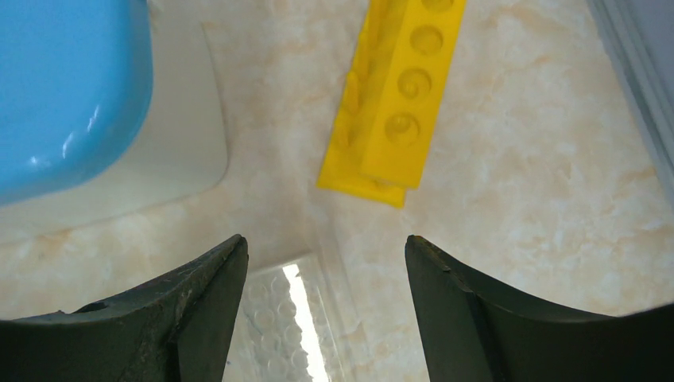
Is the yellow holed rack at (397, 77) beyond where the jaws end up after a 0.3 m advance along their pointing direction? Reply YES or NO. NO
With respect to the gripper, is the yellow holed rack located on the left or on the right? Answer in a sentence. The yellow holed rack lies to the gripper's right.
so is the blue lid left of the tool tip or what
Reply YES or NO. YES
